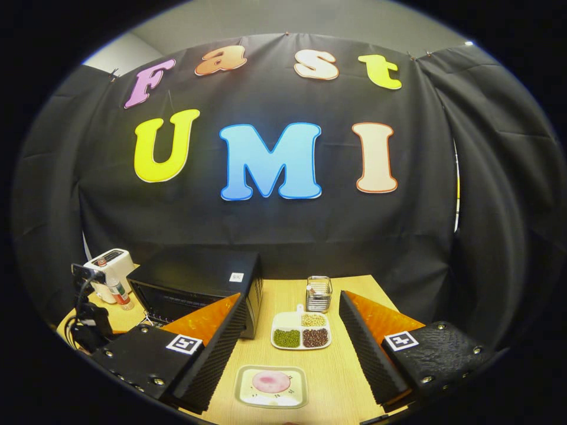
Answer this for the image: the divided dish at pixel [279, 323] closer to the camera than pixel [398, 113]?
Answer: Yes.
Answer this for the image: the oven at pixel [199, 277] closer to the camera than pixel [299, 192]?
Answer: Yes.
Between pixel [222, 100] and pixel [299, 192], how far is it? A rough figure will do. Answer in a sentence.
Answer: The distance separating pixel [299, 192] and pixel [222, 100] is roughly 48cm.
